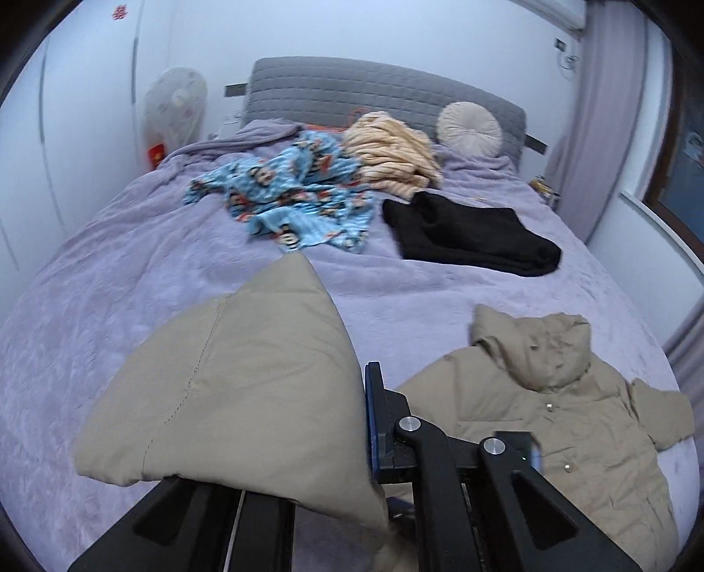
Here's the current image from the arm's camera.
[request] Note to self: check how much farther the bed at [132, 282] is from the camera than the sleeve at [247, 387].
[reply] 31.0 centimeters
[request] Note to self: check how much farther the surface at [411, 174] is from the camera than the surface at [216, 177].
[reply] 14.8 centimeters
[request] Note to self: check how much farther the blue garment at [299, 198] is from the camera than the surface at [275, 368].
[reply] 50.3 centimeters
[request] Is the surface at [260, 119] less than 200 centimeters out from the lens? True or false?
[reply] True
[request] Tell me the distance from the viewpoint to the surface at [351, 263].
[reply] 49.0 centimeters
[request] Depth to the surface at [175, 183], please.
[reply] 72.2 centimeters
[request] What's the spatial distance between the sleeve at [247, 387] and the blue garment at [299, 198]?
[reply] 58.1 centimeters
